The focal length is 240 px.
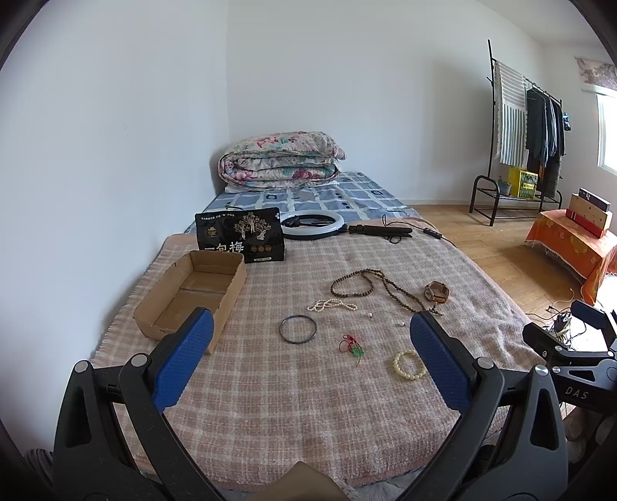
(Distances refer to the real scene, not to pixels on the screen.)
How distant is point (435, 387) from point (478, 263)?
1170 millimetres

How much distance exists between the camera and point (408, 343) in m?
0.365

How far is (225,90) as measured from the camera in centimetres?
143.2

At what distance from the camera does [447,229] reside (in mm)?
1535

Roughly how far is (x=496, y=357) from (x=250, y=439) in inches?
16.93

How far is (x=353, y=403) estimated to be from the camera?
0.912ft

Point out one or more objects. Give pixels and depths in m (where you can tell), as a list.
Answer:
- black snack bag (239, 235): 0.604 m
- dark bangle (297, 328)
- checked blanket (270, 385): 0.312 m
- leather watch (437, 292): 0.479 m
- cream bead bracelet (408, 364)
- ring light (312, 226)

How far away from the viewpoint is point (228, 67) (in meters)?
1.360

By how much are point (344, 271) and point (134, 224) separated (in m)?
0.601

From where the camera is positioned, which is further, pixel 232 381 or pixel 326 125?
pixel 326 125

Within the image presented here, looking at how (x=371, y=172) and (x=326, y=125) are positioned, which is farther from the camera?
(x=371, y=172)

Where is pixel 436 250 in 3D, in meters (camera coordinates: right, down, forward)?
(0.382, 0.023, 0.643)

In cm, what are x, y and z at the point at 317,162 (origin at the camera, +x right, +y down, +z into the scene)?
(5.0, -46.3, 132.2)

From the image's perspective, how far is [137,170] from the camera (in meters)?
0.549

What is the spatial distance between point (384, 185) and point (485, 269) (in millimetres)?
1118

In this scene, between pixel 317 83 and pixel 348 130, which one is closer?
pixel 317 83

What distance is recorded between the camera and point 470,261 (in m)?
0.575

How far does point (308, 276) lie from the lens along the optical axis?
1.850 ft
